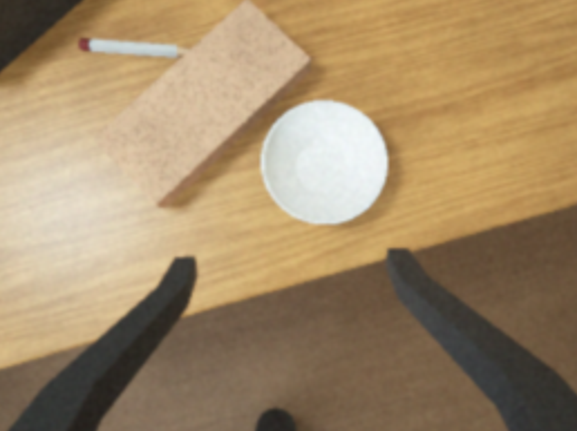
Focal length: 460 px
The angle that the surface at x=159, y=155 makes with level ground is 0°.
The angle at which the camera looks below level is 86°.
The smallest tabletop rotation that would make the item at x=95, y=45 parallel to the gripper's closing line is 7°.
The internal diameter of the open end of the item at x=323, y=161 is 3 inches.
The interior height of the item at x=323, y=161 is 1 inch.
